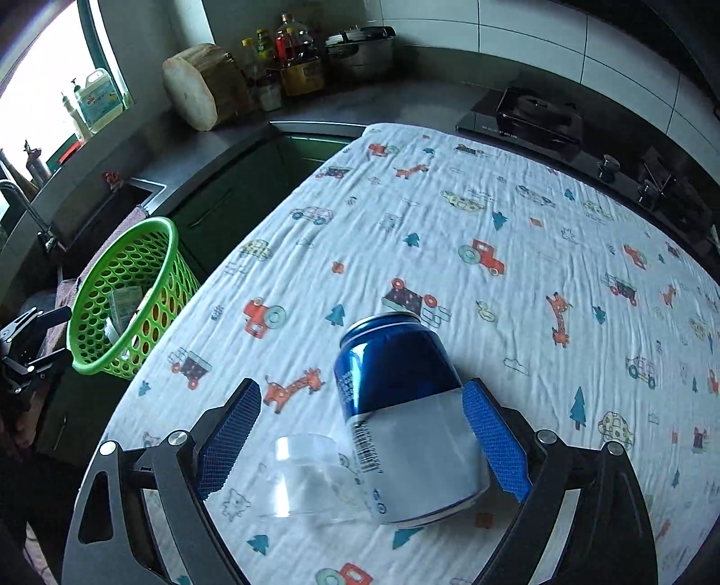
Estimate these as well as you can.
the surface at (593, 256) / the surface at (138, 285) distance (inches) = 27.7
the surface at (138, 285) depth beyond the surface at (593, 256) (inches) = 7.6
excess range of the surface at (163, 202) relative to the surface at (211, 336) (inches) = 7.9
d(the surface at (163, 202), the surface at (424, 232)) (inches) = 20.1
